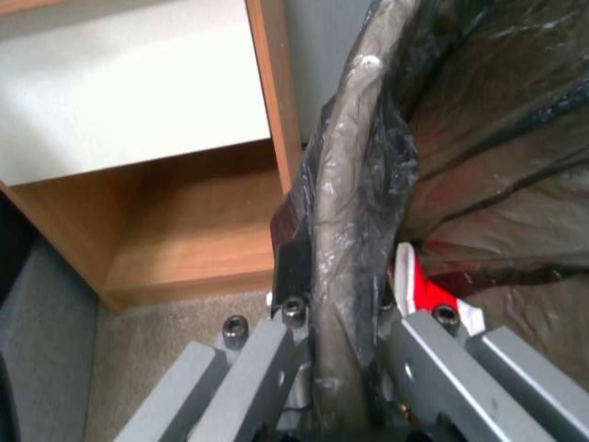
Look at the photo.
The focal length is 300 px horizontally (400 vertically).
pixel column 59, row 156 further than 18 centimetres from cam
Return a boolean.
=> True
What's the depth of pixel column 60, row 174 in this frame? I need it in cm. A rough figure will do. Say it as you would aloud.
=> Forty-one centimetres.
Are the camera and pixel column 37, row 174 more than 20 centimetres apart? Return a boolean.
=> True
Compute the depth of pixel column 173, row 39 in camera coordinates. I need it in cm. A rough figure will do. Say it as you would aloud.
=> Thirty-one centimetres.
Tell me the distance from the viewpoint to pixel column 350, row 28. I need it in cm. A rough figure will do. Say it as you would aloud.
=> Sixty-three centimetres.
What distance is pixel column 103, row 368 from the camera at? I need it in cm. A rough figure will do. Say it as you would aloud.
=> Fifty-four centimetres.
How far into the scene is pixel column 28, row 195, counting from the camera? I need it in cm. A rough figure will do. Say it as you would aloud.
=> Forty-two centimetres.
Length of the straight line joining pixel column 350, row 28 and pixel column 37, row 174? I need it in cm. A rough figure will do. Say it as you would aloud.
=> Fifty-eight centimetres.
